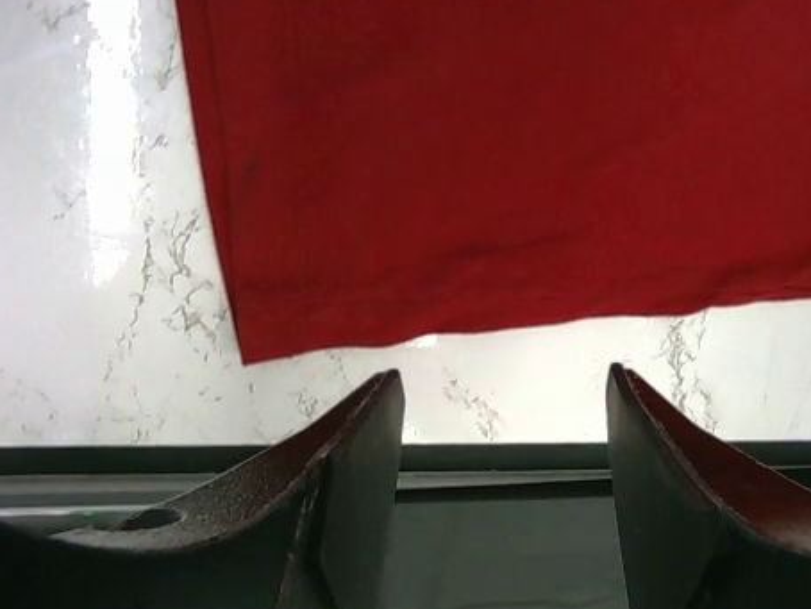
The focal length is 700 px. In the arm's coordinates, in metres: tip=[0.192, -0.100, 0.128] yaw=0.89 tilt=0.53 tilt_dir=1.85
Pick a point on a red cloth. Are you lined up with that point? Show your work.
Red cloth: at (517, 95)
Where the gripper would land: (395, 206)
Gap right in the picture ≈ 0.046 m
Gap up in the picture ≈ 0.037 m
Picture right, in the arm's axes = (cos(yaw), sin(yaw)) = (cos(0.89), sin(0.89)) = (0.629, 0.777)
Picture up, in the arm's axes = (-sin(yaw), cos(yaw)) = (-0.777, 0.629)
Move = gap right × picture right + gap up × picture up = 0.046 × (0.629, 0.777) + 0.037 × (-0.777, 0.629) = (0.000, 0.059) m
Target = tip + move = (0.192, -0.100) + (0.000, 0.059) = (0.192, -0.041) m
Distance to move = √(0.000² + 0.059²) = 0.059 m
Lined up (within 0.02 m)? 0.059 ≥ 0.02, so no
